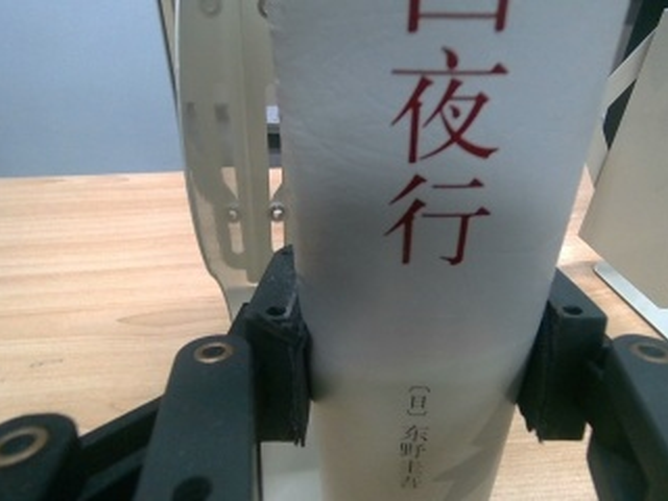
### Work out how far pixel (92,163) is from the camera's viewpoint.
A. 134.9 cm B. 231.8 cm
A

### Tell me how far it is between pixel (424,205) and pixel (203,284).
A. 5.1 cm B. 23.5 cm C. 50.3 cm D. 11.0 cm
B

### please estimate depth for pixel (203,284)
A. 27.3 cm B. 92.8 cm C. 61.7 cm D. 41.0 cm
A

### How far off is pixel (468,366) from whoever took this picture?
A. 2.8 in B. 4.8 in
A

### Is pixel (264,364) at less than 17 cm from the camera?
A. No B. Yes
B

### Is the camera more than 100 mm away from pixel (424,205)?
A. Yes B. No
B

